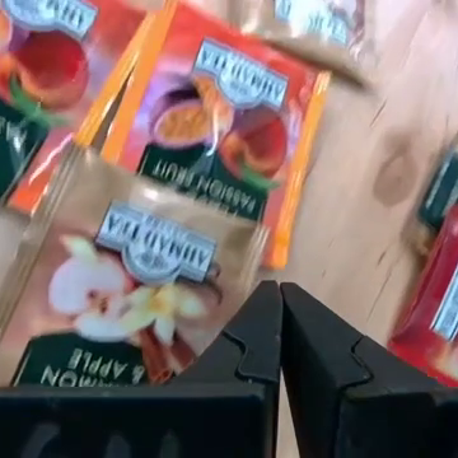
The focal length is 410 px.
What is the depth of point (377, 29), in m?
0.18
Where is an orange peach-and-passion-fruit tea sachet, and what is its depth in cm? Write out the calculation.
Location: (216, 118)
Edges: (127, 86), (305, 172)
Size in the image = sqrt((305 - 127)^2 + (172 - 86)^2) = 198 px
Real size: about 6.5 cm
Depth = focal length * real size / size in the image = 410 * 6.5 / 198 = 13.5 cm
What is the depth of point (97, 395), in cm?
3.5
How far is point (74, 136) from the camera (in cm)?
11.6
